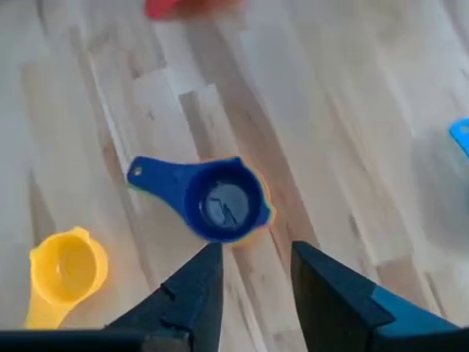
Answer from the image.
remaining gripper advance to the blue measuring cup located at <221, 203> - 23.8 centimetres
the blue measuring cup located at <221, 203> lateral displacement relative to the gripper - Left: 1.8 centimetres
